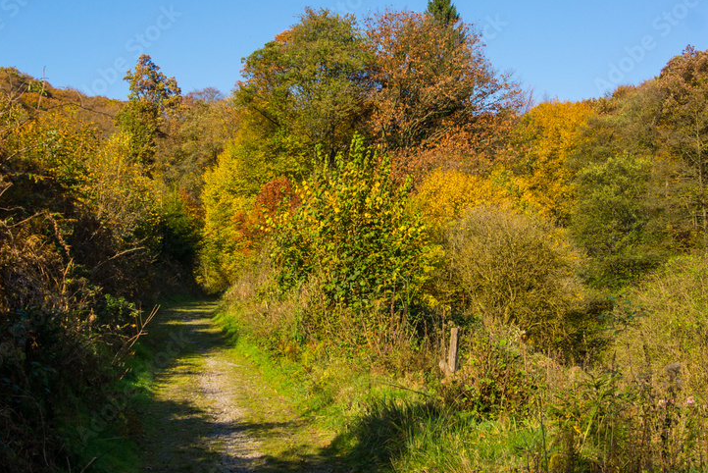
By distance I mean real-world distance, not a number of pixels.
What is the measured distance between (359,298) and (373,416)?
12.1ft

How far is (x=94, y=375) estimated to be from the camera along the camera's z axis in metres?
7.31

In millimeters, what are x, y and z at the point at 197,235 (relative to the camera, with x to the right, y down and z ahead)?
(-11455, -134, 41934)

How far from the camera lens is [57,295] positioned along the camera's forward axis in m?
6.55

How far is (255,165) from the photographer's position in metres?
35.6

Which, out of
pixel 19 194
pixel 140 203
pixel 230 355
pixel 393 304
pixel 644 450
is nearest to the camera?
pixel 644 450

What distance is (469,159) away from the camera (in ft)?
102

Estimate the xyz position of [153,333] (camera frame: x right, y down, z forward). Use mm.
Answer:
(-5935, 2861, 17053)

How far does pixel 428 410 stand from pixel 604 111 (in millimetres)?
51268

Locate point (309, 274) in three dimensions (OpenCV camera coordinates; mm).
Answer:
(-920, 784, 11821)

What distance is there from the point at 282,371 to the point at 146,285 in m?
8.08

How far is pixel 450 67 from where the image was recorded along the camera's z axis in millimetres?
32922

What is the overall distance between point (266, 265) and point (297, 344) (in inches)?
322

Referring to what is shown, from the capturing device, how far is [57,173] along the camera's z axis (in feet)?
36.3

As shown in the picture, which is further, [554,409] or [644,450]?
[554,409]

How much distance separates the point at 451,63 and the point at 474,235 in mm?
16243

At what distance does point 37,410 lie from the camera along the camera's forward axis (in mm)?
5317

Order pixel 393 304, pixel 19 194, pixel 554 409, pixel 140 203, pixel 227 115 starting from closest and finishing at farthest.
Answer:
pixel 554 409, pixel 19 194, pixel 393 304, pixel 140 203, pixel 227 115

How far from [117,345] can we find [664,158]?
3823 centimetres

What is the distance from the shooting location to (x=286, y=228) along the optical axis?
39.6 ft

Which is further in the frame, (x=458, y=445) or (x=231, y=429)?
(x=231, y=429)

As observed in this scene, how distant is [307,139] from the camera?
3444 cm

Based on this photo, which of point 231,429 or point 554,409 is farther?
point 231,429
